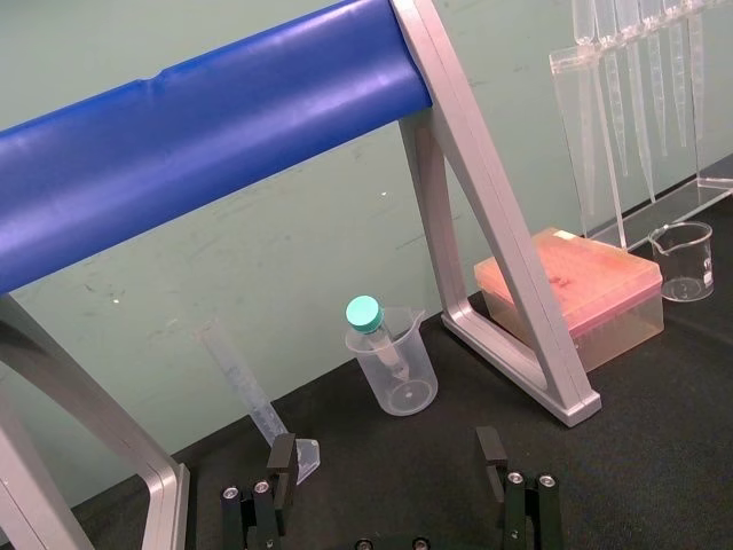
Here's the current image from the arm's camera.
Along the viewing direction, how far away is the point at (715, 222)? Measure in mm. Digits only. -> 370
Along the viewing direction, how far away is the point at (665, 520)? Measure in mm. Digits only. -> 205
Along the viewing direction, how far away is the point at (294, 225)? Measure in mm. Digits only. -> 664
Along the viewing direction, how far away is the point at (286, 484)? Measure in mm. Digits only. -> 157
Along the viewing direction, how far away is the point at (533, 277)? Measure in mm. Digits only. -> 249
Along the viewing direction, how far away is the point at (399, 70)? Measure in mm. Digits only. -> 248
